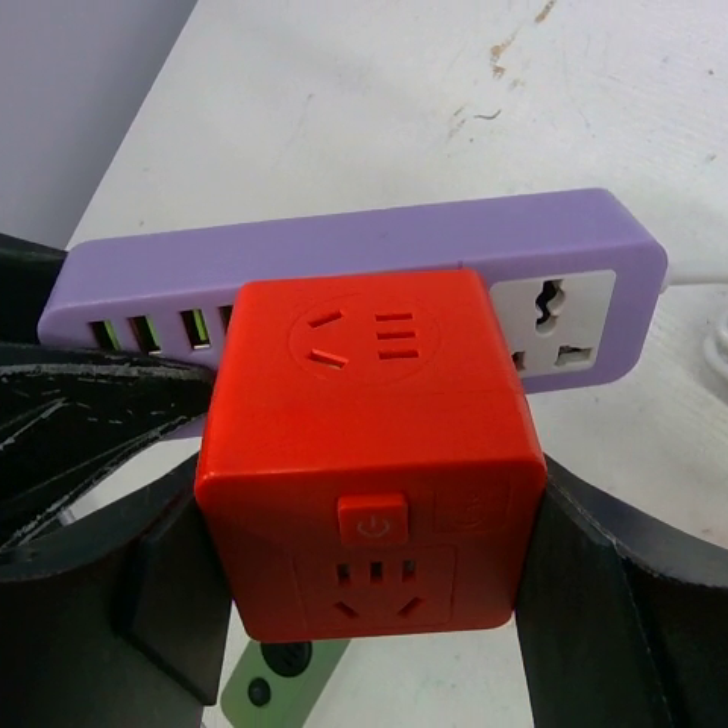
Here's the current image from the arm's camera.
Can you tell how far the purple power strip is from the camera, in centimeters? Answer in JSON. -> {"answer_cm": 14.0}
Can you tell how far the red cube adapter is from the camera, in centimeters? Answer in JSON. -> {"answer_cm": 9.5}
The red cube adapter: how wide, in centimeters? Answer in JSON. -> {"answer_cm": 5.5}
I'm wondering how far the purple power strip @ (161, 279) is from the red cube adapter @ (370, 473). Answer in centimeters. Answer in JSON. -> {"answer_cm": 7.7}
